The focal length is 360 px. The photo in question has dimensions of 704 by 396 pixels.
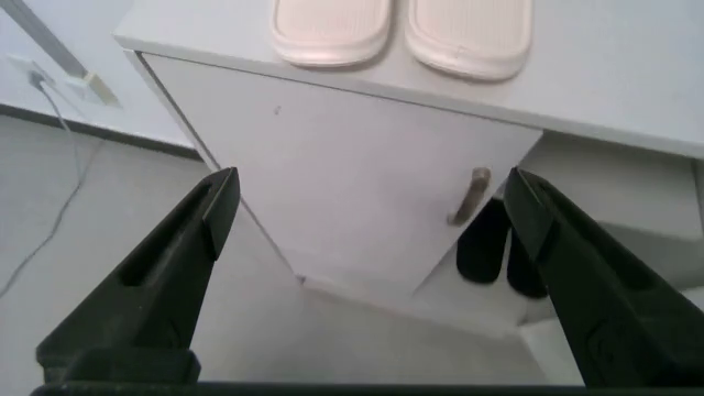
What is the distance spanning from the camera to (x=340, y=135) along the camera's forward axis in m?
0.29

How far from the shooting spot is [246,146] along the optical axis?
0.33 metres

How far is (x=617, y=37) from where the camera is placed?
9.20 inches

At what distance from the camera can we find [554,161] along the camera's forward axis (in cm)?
45.9

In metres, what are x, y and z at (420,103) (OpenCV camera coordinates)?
(0.046, -0.059, 0.233)

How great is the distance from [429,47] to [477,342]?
940 mm

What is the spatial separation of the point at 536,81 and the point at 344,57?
120mm

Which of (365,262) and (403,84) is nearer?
(403,84)

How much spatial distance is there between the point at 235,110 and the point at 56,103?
1.17m

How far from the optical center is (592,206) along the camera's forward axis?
0.43 metres

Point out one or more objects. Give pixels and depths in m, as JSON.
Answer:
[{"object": "door handle", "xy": [473, 197], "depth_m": 0.317}, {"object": "cream slippers", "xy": [329, 25], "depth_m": 0.221}]

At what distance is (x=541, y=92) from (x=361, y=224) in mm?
274

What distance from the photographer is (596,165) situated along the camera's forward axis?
18.17 inches

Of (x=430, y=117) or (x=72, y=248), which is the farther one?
(x=72, y=248)

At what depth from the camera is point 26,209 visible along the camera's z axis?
1154 millimetres

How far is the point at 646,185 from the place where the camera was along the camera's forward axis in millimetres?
453

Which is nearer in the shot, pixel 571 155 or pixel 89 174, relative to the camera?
pixel 571 155

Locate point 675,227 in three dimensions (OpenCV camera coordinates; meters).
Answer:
(0.393, 0.038, 0.433)
